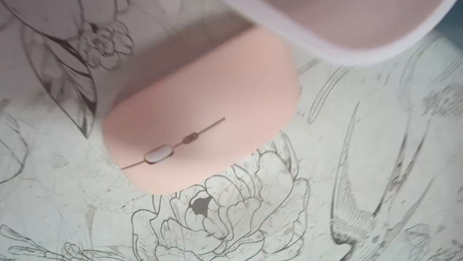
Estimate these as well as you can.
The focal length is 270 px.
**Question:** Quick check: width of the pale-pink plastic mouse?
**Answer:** 2.1 in

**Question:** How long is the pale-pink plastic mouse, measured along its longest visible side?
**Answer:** 4.2 in

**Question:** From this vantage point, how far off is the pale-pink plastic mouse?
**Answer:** 5.3 in

